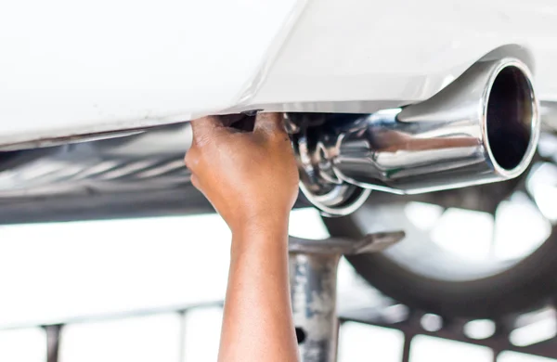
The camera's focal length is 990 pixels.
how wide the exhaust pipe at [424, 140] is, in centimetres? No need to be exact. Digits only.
8

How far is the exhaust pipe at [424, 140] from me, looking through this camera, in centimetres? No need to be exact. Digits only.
86

